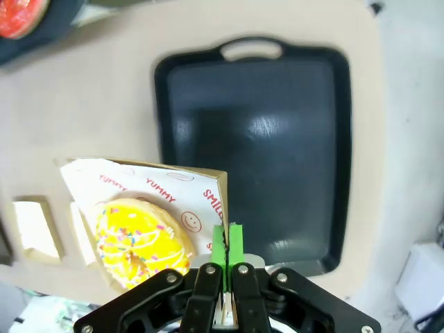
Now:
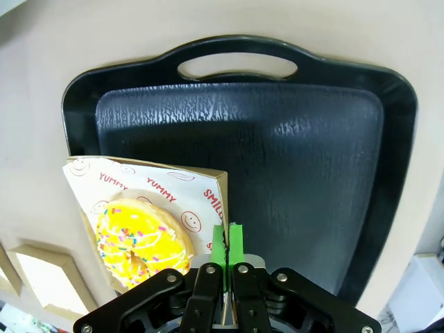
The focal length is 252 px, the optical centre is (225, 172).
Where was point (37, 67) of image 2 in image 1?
[122, 54]
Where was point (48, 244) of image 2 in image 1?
hidden
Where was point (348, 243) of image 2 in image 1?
[329, 155]
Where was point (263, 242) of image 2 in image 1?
[274, 155]
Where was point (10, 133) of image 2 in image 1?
[91, 99]
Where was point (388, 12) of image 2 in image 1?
[326, 15]
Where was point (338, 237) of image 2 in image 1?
[321, 150]
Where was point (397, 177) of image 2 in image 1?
[347, 101]
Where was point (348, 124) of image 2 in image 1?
[311, 76]
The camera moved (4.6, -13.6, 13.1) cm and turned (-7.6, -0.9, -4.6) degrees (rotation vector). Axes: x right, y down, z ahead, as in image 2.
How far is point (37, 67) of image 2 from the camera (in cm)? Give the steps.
Match in image 1: (122, 54)
Lens distortion: too large to triangulate
Depth ≈ 18.1 cm
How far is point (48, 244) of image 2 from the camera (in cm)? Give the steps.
Match in image 1: hidden, so can't triangulate
Depth ≈ 27.6 cm
